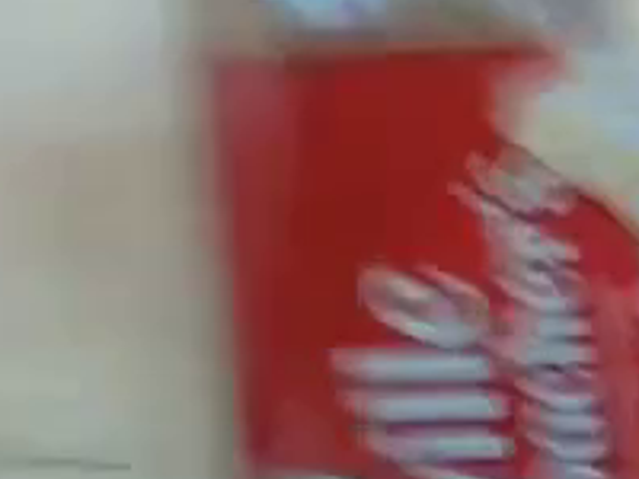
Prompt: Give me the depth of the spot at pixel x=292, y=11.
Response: 10.2 cm

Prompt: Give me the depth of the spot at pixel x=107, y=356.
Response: 11.2 cm

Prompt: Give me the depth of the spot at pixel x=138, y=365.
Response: 11.2 cm

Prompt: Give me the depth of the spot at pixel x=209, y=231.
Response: 10.8 cm

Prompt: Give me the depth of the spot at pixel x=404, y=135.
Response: 10.4 cm

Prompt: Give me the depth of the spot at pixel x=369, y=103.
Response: 10.4 cm

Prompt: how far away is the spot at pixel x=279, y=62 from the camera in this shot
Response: 10.3 cm

